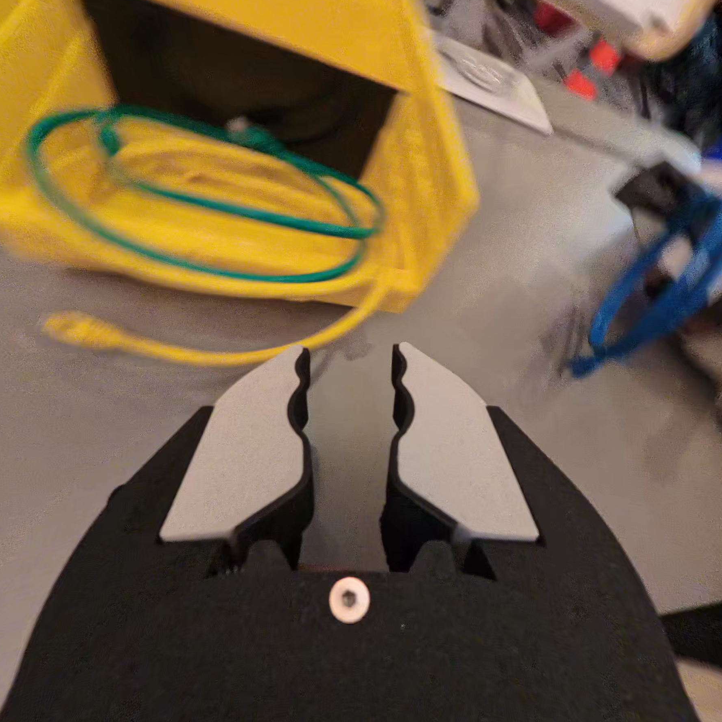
Taking depth into account, what's the distance between the smooth grey table at (90, 446) and point (692, 346)?

50.3 centimetres

distance camera point (414, 353)

11.8 centimetres

Seen from the camera, which is farther off, the smooth grey table at (90, 446) or the yellow plastic bin at (420, 158)?

the yellow plastic bin

Check whether the distance from the camera to point (247, 24) exceeds 63 centimetres.

nope

From the camera, how far is point (51, 92)?

17.1 centimetres

How far into the scene is point (114, 620), counting from the camera?

4.8 centimetres

How far into the scene is point (692, 346), counting from the camera?

34.1 centimetres

